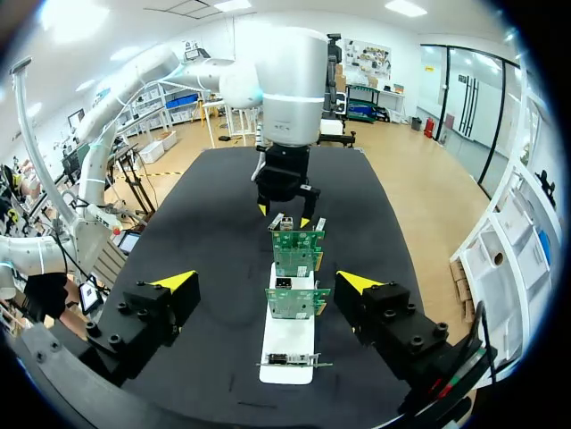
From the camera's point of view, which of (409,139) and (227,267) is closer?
(227,267)

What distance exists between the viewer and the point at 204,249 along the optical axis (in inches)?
15.36

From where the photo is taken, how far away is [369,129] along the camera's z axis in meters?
2.795

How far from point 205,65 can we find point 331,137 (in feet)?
7.024

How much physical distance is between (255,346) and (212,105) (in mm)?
2104

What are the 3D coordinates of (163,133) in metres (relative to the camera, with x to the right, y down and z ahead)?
(-2.065, -1.403, 2.920)

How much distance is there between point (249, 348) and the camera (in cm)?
23.8

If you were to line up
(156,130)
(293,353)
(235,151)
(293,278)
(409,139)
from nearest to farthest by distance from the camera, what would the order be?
(293,353), (293,278), (235,151), (409,139), (156,130)

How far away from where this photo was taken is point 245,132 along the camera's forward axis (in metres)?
2.826

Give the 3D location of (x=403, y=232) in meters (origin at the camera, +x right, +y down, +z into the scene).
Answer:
(1.041, 0.198, 1.233)

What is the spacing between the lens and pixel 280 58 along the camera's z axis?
0.192 meters

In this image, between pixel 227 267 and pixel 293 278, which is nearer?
pixel 293 278

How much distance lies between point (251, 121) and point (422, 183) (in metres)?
2.645

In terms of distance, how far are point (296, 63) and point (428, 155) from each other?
3.174 m

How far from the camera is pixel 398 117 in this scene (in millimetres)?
3143

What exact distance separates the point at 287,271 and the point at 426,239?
1511 millimetres

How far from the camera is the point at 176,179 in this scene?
2040mm

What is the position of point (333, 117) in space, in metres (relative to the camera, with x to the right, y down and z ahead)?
(0.785, -1.184, 2.177)

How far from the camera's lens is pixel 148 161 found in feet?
8.142

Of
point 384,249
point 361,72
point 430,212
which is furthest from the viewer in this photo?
point 361,72

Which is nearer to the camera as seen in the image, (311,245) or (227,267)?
(311,245)

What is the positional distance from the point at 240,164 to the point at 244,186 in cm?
13.1

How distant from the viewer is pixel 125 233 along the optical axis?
97.1 cm
